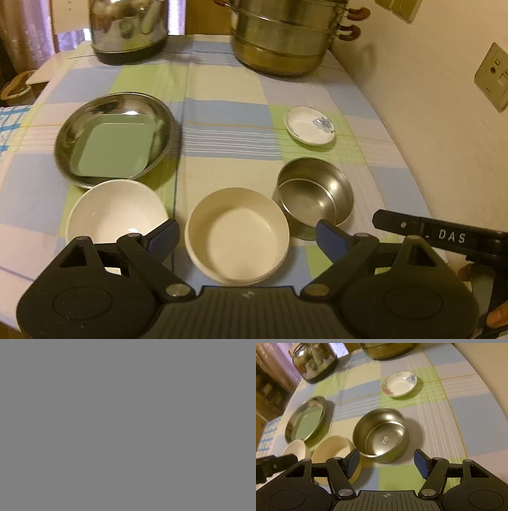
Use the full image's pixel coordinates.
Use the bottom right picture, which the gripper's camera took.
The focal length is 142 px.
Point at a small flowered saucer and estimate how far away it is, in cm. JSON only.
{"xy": [399, 383], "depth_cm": 40.5}
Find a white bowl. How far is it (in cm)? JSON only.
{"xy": [294, 449], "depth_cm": 34.1}
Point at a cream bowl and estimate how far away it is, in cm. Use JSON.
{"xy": [334, 448], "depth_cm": 32.7}
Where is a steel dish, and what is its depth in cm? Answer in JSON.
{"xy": [293, 426], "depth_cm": 46.4}
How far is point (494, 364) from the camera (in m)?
0.239
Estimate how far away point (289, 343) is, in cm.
132.0
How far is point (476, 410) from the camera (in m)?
0.269
